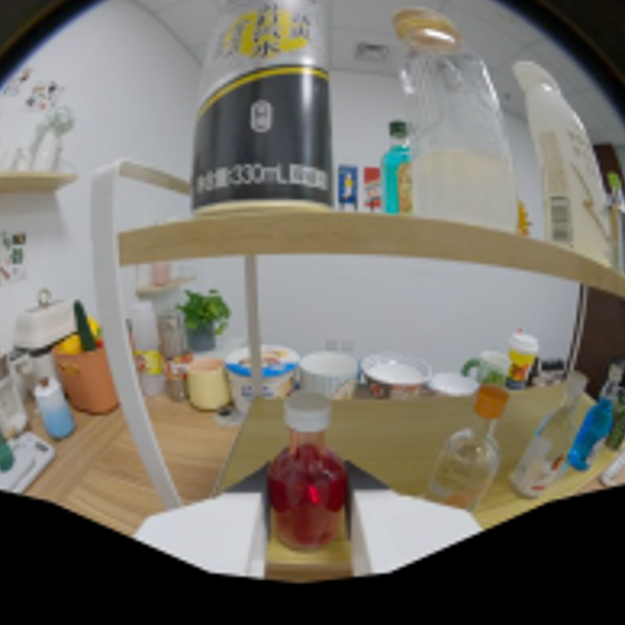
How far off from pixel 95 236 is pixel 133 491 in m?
0.409

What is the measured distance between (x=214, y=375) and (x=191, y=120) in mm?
1795

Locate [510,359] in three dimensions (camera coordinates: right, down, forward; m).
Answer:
(0.492, 0.106, 0.561)

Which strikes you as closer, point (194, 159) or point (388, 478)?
point (194, 159)

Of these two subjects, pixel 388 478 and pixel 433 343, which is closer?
pixel 388 478

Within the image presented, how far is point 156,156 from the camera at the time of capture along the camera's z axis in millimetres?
1133

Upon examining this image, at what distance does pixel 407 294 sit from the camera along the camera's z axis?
1908 mm

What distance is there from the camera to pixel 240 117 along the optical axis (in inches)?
2.80

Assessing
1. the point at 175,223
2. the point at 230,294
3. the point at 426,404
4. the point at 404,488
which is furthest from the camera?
the point at 230,294

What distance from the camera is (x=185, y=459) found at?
1.250 ft

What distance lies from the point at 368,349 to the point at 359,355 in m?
0.085

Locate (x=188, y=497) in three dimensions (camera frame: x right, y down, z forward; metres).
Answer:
(-0.170, 0.255, 0.300)

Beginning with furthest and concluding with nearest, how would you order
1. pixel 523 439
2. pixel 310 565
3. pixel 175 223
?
pixel 523 439 → pixel 310 565 → pixel 175 223

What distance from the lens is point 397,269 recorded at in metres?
1.872

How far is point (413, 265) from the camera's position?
73.38 inches

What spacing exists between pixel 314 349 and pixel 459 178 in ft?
6.383

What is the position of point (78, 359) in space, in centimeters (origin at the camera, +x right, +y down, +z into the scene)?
(-45.9, 8.4, 40.5)

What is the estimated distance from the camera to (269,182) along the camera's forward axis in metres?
0.077

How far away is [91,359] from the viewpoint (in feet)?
1.375

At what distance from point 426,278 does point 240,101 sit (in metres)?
2.000

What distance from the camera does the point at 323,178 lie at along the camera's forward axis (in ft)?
0.289
